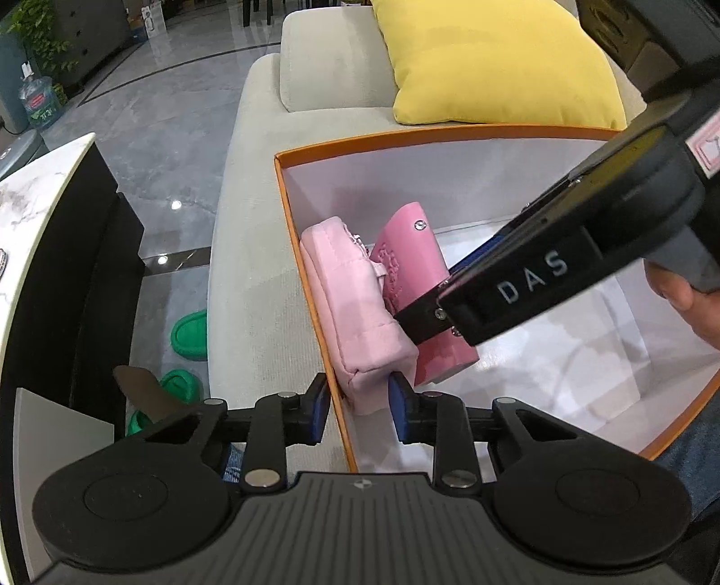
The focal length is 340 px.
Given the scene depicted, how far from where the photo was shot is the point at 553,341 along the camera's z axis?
249mm

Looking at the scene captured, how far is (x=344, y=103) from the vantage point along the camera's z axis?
1.319ft

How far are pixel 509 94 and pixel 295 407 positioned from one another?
16.00 inches

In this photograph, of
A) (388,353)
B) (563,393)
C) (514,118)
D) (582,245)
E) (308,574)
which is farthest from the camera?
(514,118)

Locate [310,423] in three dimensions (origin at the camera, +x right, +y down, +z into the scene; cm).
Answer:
(-1.7, 3.7, 9.6)

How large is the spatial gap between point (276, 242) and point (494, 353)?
0.682 ft

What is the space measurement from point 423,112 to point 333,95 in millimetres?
143

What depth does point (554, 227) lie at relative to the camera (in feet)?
0.249

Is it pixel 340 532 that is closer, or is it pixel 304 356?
pixel 340 532

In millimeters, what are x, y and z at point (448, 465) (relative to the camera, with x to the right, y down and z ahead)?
(19, 36, 66)

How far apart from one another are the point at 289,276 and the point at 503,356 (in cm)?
18.4

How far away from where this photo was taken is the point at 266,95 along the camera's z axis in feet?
1.337

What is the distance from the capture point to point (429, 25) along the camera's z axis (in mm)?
293

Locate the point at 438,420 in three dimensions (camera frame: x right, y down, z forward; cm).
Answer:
(2.0, 3.3, 8.6)

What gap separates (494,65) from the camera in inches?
11.96

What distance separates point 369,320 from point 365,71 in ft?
1.328

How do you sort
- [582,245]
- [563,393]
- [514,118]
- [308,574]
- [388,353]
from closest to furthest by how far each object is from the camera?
1. [308,574]
2. [582,245]
3. [388,353]
4. [563,393]
5. [514,118]

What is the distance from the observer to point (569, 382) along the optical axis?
9.19 inches

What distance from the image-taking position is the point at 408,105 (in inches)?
13.15

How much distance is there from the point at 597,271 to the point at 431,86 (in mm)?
341

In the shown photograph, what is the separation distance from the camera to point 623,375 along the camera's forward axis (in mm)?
236

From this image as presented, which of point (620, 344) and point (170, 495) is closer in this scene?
point (170, 495)

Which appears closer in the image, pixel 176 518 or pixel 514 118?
pixel 176 518
